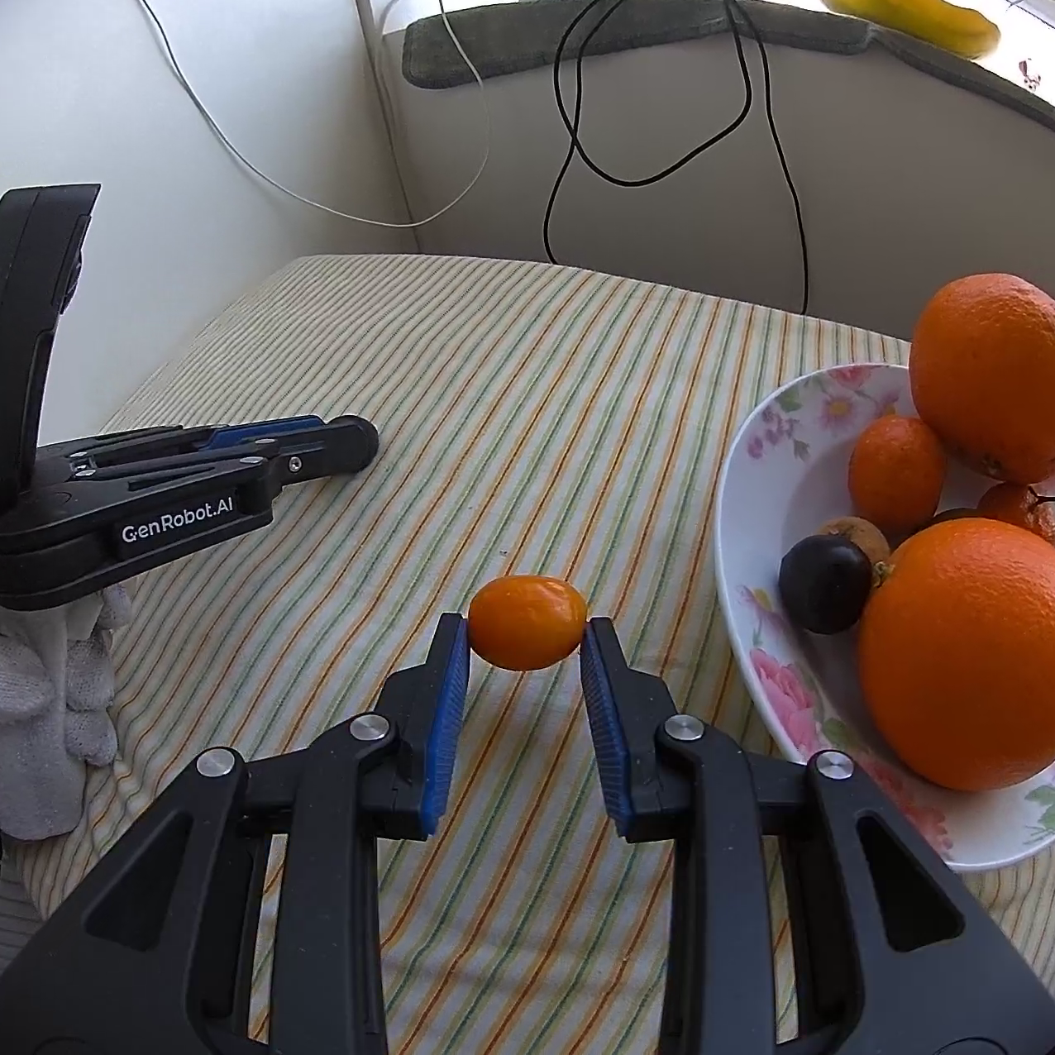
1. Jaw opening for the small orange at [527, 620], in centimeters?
2.7 centimeters
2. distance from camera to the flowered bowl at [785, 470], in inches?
5.7 inches
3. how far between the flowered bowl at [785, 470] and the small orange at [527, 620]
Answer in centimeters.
9.6 centimeters
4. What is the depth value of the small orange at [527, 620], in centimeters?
11.1 centimeters
